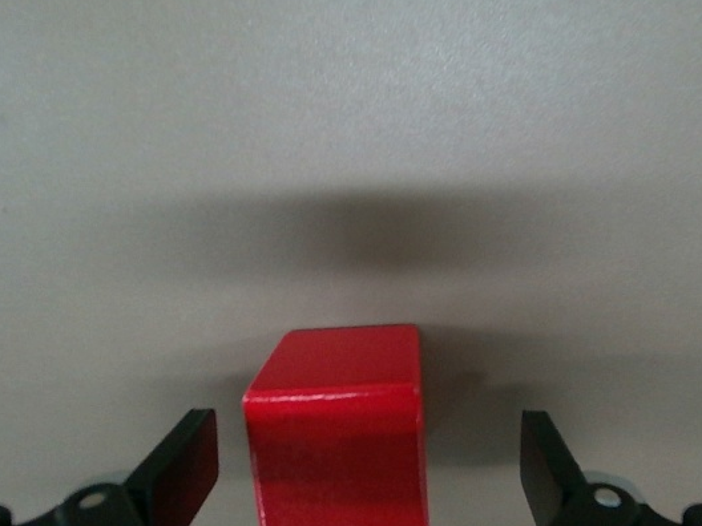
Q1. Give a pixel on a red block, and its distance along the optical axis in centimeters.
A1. (335, 432), 12.7cm

